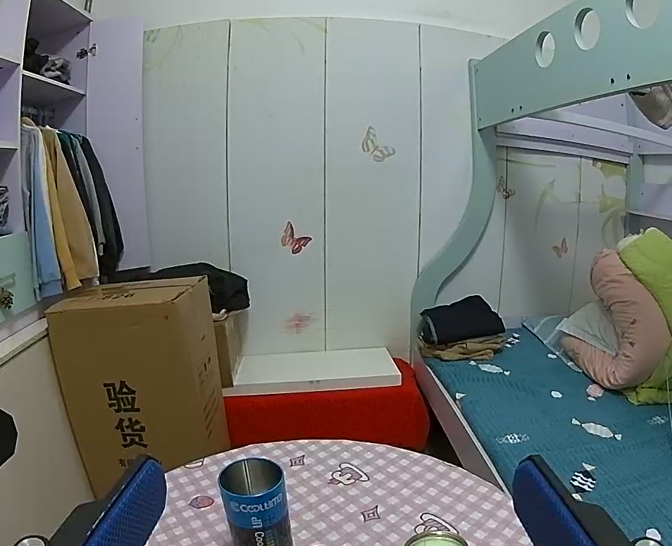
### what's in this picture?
a bedroom with a bunk bed, an open wardrobe, a big box and a round table in front, with gripper parts showing at the bottom edges.

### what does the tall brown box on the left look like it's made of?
it looks like cardboard.

### Distance of the pink checked cloth at pixel 372,514 from the lens, in inches? Digits only.
18.3

### What's the depth of the spot at pixel 219,530 in this frame, in inches? Digits only.
17.3

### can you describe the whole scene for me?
it's a small bedroom seen from behind a table with a pink and white checked cover, with an open blue can standing on it. on the left there's an open wardrobe with hanging clothes and a tall brown box, and on the right a pale green bunk bed with teal bedding and some folded clothes. the back wall has white panels decorated with butterflies, and a white board rests on something red in front of it.

### I need to know: is the cardboard box at pixel 139,372 nearer the camera than the open blue tin at pixel 257,514 is? Write 1 for yes and 0 for no.
0

